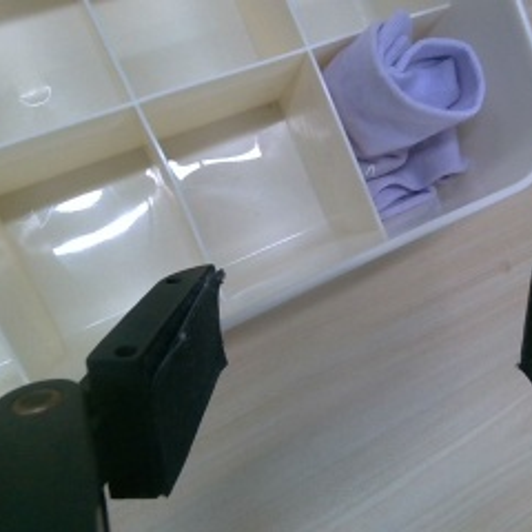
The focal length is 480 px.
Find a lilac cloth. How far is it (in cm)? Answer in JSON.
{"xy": [406, 87], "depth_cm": 16.3}
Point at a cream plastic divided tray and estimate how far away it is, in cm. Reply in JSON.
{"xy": [103, 145], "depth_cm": 16.1}
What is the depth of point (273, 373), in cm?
20.1
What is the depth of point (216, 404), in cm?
19.4
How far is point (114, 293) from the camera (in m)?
0.181
